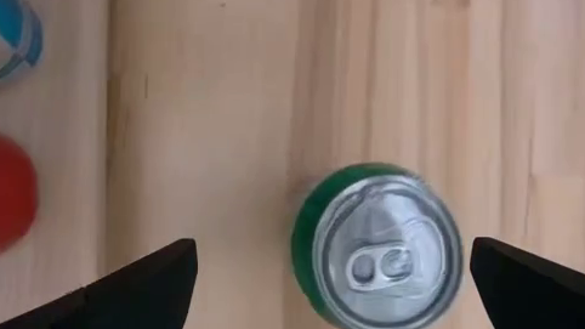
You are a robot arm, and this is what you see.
Left or right: where is the green can relative to the jaws?
A) left
B) right
B
